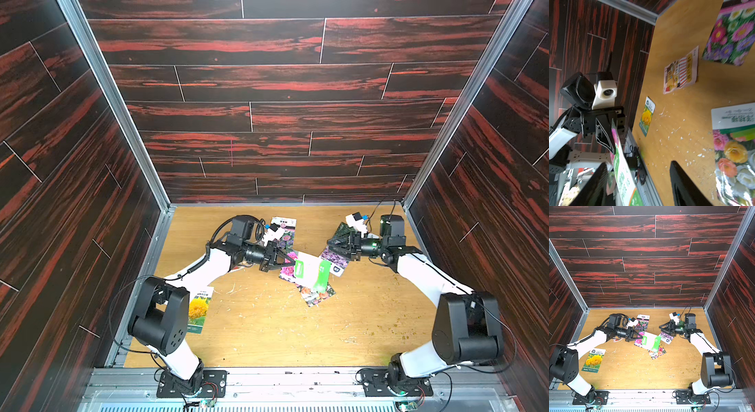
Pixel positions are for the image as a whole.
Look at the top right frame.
would 20 cm of forward travel leave the gripper short of the cartoon-shop packet at pixel (681, 71)

yes

Does the cartoon-shop packet at pixel (681, 71) lie left or right of the jaws?

right

